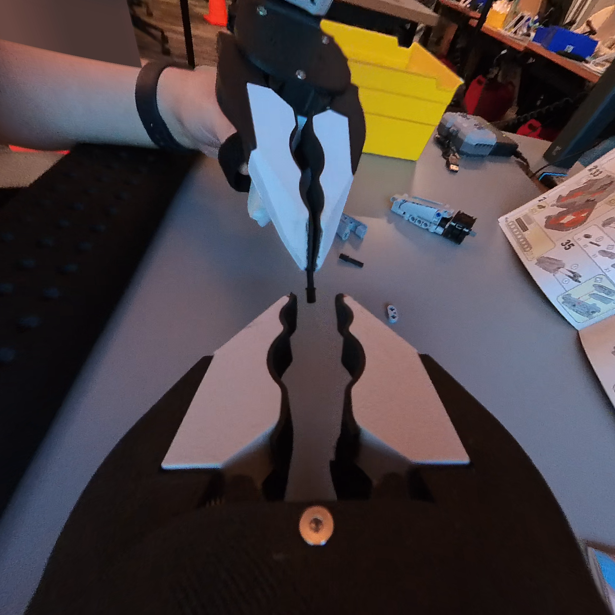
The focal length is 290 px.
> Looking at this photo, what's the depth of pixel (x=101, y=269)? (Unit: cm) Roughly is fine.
20 centimeters
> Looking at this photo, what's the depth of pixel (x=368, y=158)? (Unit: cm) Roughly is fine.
43 centimeters
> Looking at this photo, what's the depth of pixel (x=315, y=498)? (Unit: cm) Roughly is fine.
15 centimeters
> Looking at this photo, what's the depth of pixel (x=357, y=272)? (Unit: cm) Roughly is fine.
27 centimeters
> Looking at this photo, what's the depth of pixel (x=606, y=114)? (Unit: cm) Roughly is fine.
47 centimeters
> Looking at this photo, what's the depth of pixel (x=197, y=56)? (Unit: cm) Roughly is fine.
297 centimeters
